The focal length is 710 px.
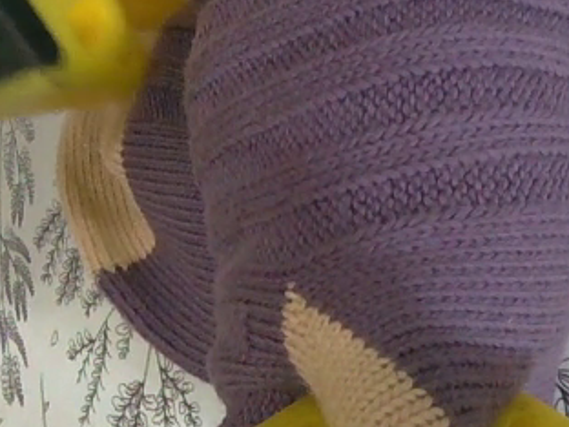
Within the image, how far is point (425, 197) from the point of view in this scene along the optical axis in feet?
0.257

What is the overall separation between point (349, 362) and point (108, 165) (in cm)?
9.4

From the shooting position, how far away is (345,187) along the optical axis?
81mm

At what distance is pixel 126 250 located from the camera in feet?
0.500

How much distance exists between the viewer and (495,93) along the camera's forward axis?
82 mm

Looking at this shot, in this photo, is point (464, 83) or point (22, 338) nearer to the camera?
point (464, 83)

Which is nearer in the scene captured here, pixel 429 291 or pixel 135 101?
pixel 429 291

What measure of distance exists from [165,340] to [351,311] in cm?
7.4

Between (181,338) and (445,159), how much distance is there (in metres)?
0.077

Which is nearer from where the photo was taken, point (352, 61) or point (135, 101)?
point (352, 61)

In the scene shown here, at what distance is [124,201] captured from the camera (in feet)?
0.500

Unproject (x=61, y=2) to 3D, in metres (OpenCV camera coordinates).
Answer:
(-0.035, -0.033, 0.117)

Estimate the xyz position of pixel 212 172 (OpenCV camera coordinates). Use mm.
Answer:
(-9, -5, 93)

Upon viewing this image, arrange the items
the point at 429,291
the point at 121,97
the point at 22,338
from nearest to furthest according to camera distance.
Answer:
1. the point at 429,291
2. the point at 121,97
3. the point at 22,338

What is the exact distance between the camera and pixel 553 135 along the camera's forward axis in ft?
0.276

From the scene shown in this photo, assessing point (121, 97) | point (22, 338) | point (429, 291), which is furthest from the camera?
point (22, 338)

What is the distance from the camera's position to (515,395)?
7.8 centimetres

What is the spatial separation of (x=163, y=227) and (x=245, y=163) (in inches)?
2.20

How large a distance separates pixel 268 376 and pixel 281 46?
0.040 metres

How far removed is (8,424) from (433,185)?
170 millimetres

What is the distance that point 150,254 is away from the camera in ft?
0.490

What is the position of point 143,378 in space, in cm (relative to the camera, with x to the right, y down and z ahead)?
(-3.2, 3.8, 17.3)

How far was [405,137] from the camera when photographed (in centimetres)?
8.0
